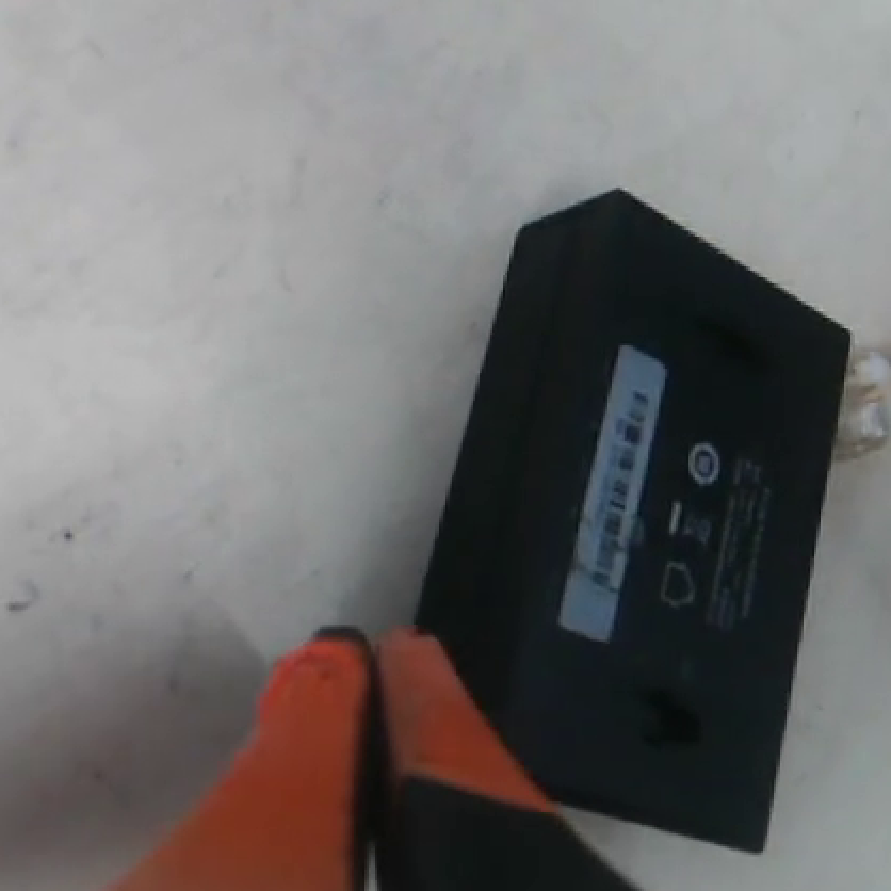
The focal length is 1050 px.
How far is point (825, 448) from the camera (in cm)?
15.6
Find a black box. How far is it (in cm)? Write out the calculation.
Pixel: (614, 593)
Endpoints: (579, 803), (677, 226)
Size in the image = sqrt((677 - 579)^2 + (803 - 226)^2) = 585 px
Real size ≈ 7.7 cm
Distance = focal length * real size / size in the image = 1050 * 7.7 / 585 = 13.8 cm
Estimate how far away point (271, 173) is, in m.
0.139
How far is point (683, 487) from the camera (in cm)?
14.0
